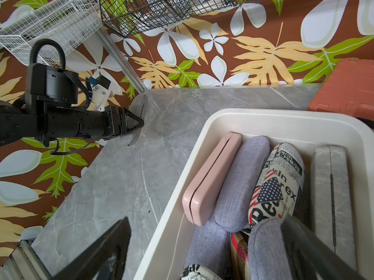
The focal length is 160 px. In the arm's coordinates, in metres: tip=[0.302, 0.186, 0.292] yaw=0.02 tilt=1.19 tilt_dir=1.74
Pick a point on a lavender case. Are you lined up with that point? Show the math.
Lavender case: at (268, 249)
Spot straight below the gripper: (243, 257)
Error right in the picture ~ 0.033 m
Error up in the picture ~ 0.000 m
Picture right, in the arm's axes = (cos(yaw), sin(yaw)) = (cos(0.02), sin(0.02)) = (1.000, 0.020)
Picture up, in the arm's axes = (-sin(yaw), cos(yaw)) = (-0.020, 1.000)
Move = error right * picture right + error up * picture up = 0.033 * (1.000, 0.020) + 0.000 * (-0.020, 1.000) = (0.033, 0.001) m
Target = tip + move = (0.302, 0.186) + (0.033, 0.001) = (0.335, 0.187) m
Length of the move = sqrt(0.033**2 + 0.001**2) = 0.033 m
Lined up (within 0.02 m)? 0.033 >= 0.02, so no
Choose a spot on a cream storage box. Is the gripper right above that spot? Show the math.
Cream storage box: at (270, 114)
Spot straight below the gripper: (243, 257)
Error right in the picture ~ 0.078 m
Error up in the picture ~ 0.170 m
Picture right, in the arm's axes = (cos(yaw), sin(yaw)) = (cos(0.02), sin(0.02)) = (1.000, 0.020)
Picture up, in the arm's axes = (-sin(yaw), cos(yaw)) = (-0.020, 1.000)
Move = error right * picture right + error up * picture up = 0.078 * (1.000, 0.020) + 0.170 * (-0.020, 1.000) = (0.075, 0.172) m
Target = tip + move = (0.302, 0.186) + (0.075, 0.172) = (0.377, 0.358) m
Length of the move = sqrt(0.075**2 + 0.172**2) = 0.188 m
Lined up (within 0.02 m)? 0.188 >= 0.02, so no
